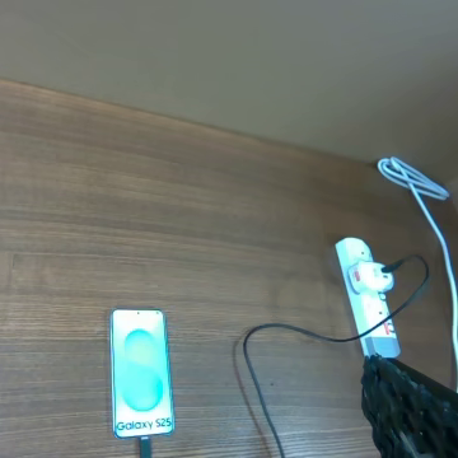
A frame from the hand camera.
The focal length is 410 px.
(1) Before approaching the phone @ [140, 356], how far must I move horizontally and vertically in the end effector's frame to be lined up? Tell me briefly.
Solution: It's 47 millimetres left and 284 millimetres down.
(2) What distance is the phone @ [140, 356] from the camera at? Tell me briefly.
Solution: 497 millimetres.
